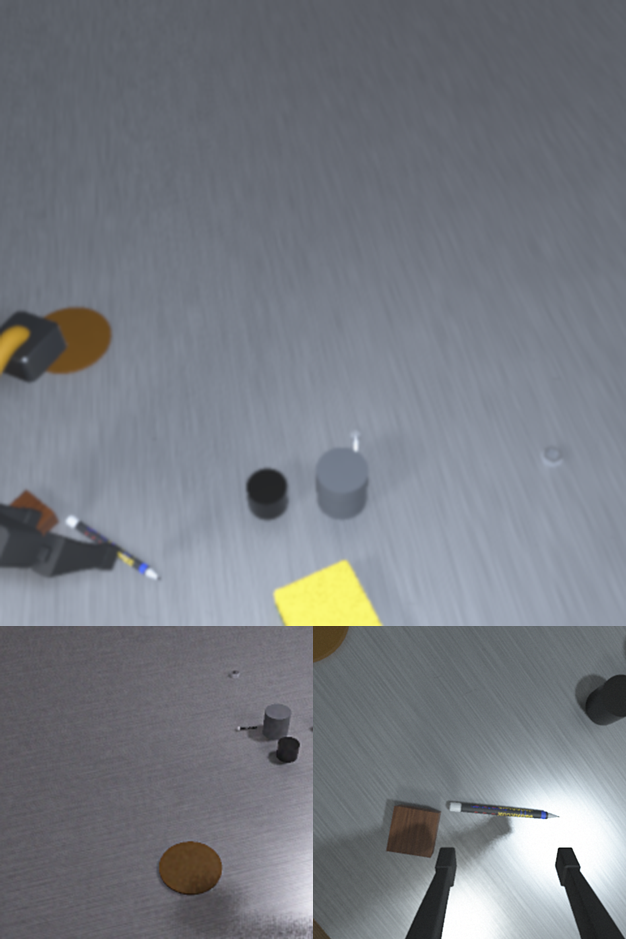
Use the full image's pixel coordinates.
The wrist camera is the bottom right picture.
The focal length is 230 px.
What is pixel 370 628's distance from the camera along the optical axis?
21.8 centimetres

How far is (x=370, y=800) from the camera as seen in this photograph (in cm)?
21.3

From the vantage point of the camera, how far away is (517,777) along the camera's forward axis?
0.214 meters

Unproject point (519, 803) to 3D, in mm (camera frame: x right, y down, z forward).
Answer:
(47, 20, 214)

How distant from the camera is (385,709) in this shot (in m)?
0.216

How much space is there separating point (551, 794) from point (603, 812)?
5.4 centimetres

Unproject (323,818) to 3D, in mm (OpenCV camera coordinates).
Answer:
(-125, 32, 212)

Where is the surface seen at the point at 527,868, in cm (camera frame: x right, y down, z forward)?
(5.4, 8.0, 21.2)

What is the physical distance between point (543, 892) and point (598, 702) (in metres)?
0.177

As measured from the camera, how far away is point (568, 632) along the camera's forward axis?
219 mm

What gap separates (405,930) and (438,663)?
24.0 centimetres

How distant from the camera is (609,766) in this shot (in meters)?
0.215

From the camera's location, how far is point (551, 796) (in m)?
0.214

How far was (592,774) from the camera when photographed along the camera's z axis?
21.5 cm

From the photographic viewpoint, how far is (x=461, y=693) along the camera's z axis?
217 mm
